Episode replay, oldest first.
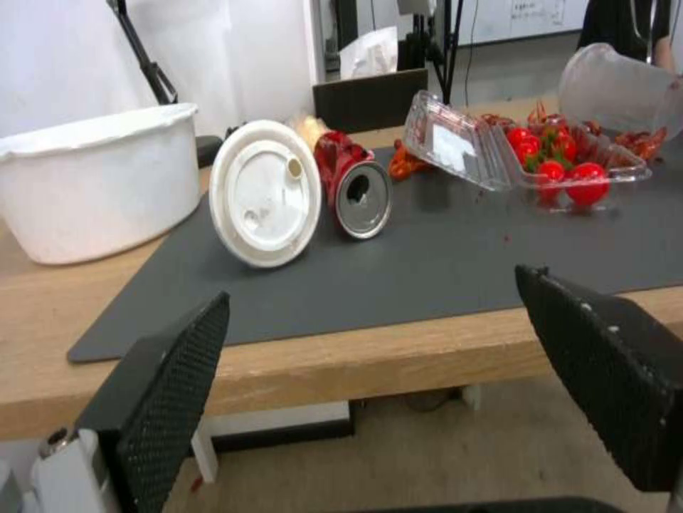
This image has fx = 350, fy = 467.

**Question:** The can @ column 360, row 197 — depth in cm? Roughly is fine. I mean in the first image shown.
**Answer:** 31 cm.

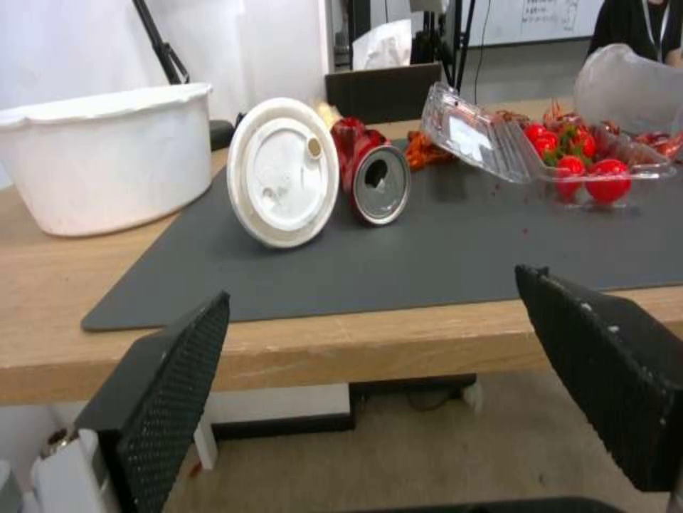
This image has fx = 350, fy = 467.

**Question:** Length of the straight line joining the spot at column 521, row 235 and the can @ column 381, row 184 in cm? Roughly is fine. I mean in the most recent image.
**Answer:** 12 cm.

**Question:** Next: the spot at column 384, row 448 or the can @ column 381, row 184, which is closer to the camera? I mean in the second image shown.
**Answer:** The can @ column 381, row 184.

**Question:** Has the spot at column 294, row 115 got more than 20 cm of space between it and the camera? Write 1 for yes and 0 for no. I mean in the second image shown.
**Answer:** 1

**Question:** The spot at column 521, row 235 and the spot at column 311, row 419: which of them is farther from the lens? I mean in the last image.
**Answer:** The spot at column 311, row 419.

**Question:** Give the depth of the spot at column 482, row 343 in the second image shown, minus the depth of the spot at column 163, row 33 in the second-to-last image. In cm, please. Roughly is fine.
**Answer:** -54 cm.

